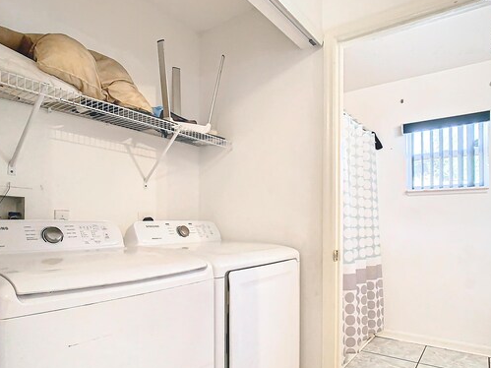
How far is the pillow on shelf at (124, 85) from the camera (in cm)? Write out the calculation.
Edges: (89, 50), (152, 112)
Physical span ≈ 40.7 cm
Span in the image = √((152 - 89)² + (112 - 50)²) = 88 px
Focal length ≈ 330 px
Depth = focal length · physical span / span in the image = 330 · 40.7 / 88 = 152.6 cm
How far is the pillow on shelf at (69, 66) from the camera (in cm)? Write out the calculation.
Edges: (33, 55), (106, 97)
Physical span ≈ 32.4 cm
Span in the image = √((106 - 33)² + (97 - 55)²) = 84 px
Depth = focal length · physical span / span in the image = 330 · 32.4 / 84 = 127.3 cm
